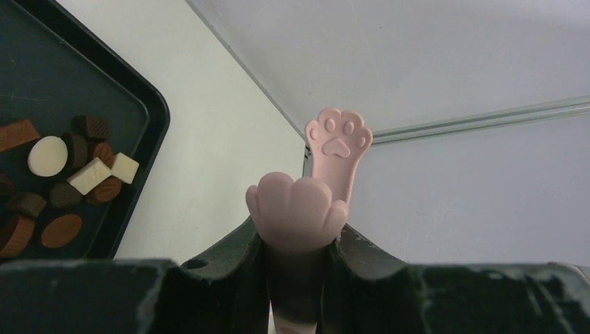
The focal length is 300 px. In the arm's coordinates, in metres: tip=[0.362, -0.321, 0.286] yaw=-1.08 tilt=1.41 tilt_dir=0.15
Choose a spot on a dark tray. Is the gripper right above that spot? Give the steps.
Dark tray: pixel (66, 79)
Spot straight below the gripper: (31, 231)
Offset right in the image ≈ 0.002 m
Offset up in the image ≈ 0.157 m
Image right, in the arm's axes = (cos(yaw), sin(yaw)) = (cos(-1.08), sin(-1.08)) = (0.471, -0.882)
Image up, in the arm's axes = (-sin(yaw), cos(yaw)) = (0.882, 0.471)
Move = offset right × image right + offset up × image up = 0.002 × (0.471, -0.882) + 0.157 × (0.882, 0.471) = (0.139, 0.072) m
Target = tip + move = (0.362, -0.321) + (0.139, 0.072) = (0.501, -0.249) m
Distance to move = √(0.139² + 0.072²) = 0.157 m
Lined up (within 0.02 m)? 0.157 ≥ 0.02, so no
